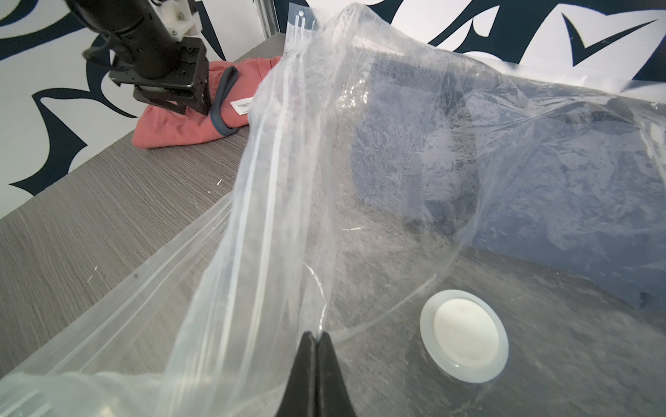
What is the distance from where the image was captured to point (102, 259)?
10.55 inches

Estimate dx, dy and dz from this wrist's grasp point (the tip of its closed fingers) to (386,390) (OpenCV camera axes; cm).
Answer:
(4.4, 6.6, 6.7)

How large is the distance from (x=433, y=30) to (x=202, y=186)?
1.412 feet

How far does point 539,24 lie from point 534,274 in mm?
330

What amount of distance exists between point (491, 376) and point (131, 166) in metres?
0.486

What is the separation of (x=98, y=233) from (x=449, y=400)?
1.312 ft

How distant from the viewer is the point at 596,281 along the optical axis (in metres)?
0.175

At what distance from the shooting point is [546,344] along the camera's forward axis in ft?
0.530

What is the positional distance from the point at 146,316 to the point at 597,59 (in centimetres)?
59.3

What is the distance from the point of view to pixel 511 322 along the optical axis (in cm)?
17.2

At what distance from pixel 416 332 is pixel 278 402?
11.0 centimetres

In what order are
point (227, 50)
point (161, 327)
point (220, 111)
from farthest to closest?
point (227, 50) > point (220, 111) > point (161, 327)

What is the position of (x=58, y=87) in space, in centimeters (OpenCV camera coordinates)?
(-42.2, -18.2, 37.1)

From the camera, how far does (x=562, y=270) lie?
0.184m

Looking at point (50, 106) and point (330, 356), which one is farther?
point (50, 106)

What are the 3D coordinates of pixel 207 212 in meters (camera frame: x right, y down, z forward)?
(-0.140, 0.003, 0.282)

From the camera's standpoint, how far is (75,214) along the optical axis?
319 mm

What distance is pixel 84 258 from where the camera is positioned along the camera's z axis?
27.3cm

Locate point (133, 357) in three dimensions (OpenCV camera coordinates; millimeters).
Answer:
(-165, 120, 203)

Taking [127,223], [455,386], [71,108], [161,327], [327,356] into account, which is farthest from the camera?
[71,108]

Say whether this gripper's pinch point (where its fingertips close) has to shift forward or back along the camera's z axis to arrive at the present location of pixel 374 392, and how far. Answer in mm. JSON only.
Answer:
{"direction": "forward", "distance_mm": 68}

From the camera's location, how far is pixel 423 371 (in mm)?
164

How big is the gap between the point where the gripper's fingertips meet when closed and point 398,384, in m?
0.106

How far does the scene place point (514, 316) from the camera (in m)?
0.173

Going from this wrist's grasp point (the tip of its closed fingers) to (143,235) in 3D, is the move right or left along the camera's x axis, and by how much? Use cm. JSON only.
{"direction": "left", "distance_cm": 21.5}

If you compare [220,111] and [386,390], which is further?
[220,111]

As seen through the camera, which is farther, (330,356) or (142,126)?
(142,126)
